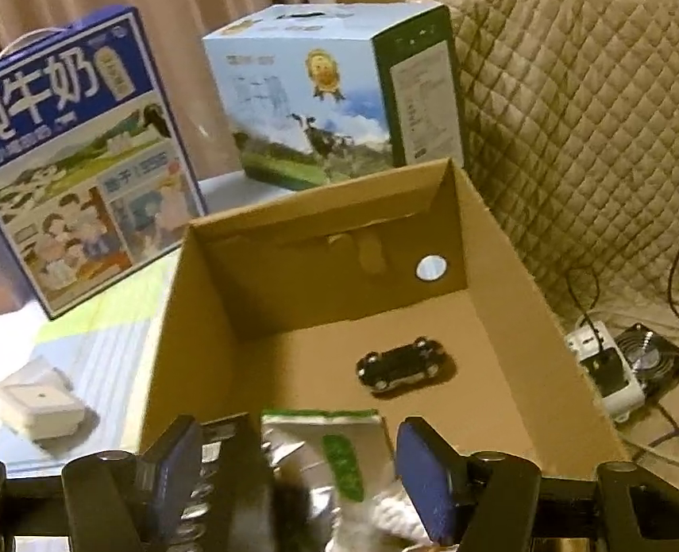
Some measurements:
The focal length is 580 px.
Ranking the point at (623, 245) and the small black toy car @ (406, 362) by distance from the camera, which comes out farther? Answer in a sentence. I think the point at (623, 245).
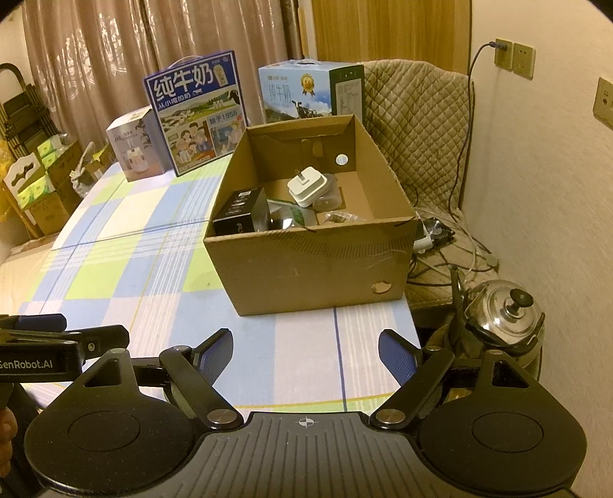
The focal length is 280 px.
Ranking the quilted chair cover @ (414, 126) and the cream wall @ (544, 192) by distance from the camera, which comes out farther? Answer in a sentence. I think the quilted chair cover.
